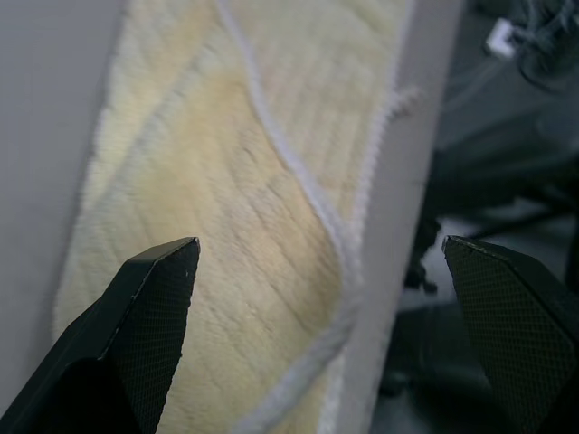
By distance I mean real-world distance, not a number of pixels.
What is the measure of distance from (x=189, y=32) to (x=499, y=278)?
212 mm

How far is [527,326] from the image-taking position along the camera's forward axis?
0.221 ft

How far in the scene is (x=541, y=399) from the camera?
63mm

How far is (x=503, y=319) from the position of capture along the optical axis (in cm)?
7.5

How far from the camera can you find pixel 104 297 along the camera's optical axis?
6.8cm

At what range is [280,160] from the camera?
0.18m

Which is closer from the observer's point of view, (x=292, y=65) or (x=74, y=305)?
(x=74, y=305)

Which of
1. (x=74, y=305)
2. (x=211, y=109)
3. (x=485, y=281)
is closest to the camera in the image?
(x=485, y=281)

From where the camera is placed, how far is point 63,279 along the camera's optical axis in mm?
150

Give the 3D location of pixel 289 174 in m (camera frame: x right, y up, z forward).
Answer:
(0.000, 0.022, 0.178)

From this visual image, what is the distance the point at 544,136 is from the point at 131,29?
1.316 ft

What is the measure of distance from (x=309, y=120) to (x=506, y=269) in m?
0.14

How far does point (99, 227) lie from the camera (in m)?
0.16

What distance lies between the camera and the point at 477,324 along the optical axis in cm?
8.6

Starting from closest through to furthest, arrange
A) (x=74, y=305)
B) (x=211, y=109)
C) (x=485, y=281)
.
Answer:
(x=485, y=281) < (x=74, y=305) < (x=211, y=109)

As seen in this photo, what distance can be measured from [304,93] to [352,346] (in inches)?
5.43

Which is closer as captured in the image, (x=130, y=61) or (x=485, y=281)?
(x=485, y=281)

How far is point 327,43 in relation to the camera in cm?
22.2

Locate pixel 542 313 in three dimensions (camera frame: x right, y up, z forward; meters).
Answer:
(0.046, -0.017, 0.063)

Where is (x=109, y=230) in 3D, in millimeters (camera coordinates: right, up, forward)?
(-79, -5, 156)

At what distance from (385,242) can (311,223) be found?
36mm

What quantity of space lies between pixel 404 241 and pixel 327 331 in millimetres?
56

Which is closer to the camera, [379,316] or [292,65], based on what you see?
[379,316]
